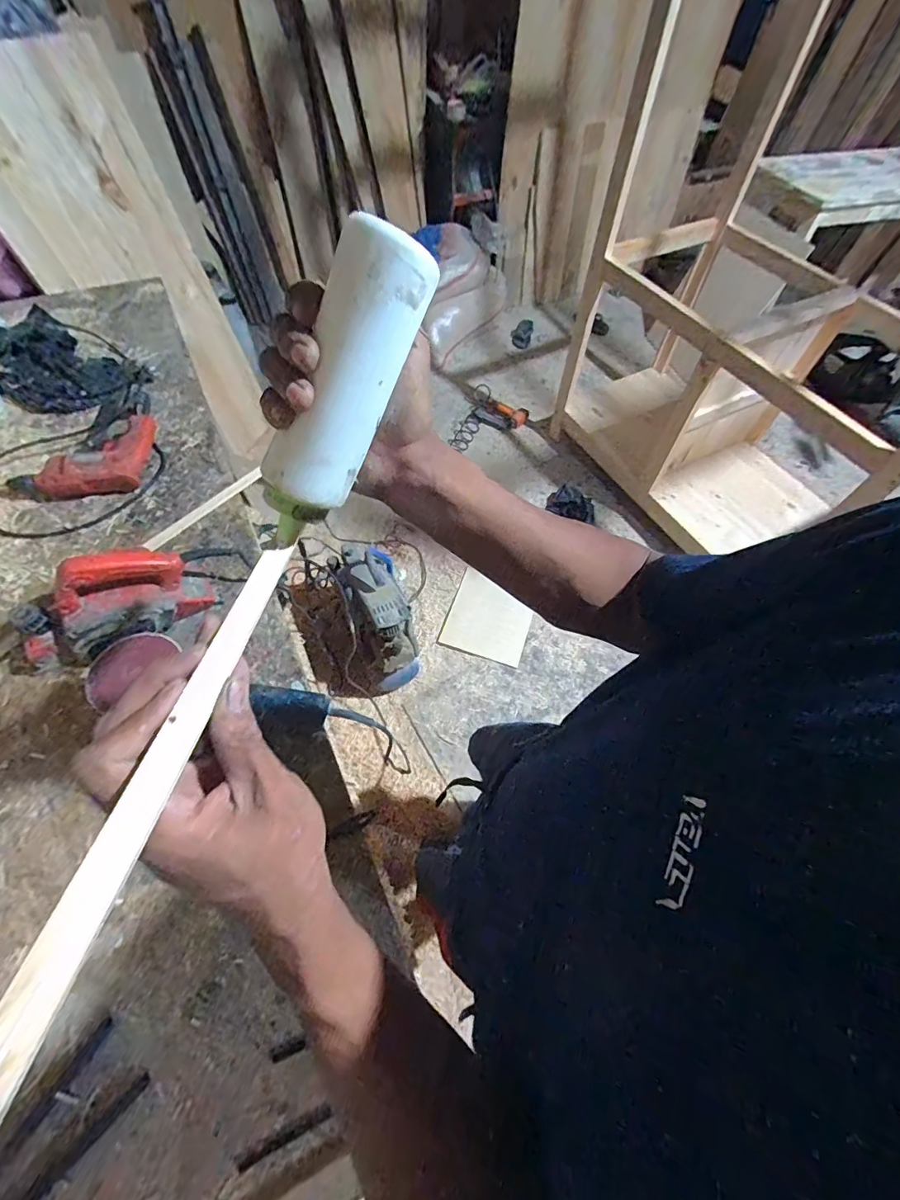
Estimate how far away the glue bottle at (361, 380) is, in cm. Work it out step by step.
Opposite edges: (391, 224), (280, 548)
Physical span ~ 19.3 cm
Apparent span = sqrt((391 - 280)**2 + (548 - 224)**2) = 342 px
Focal length ~ 470 px
Distance from the camera = focal length * physical span / apparent span = 470 * 19.3 / 342 = 26.5 cm
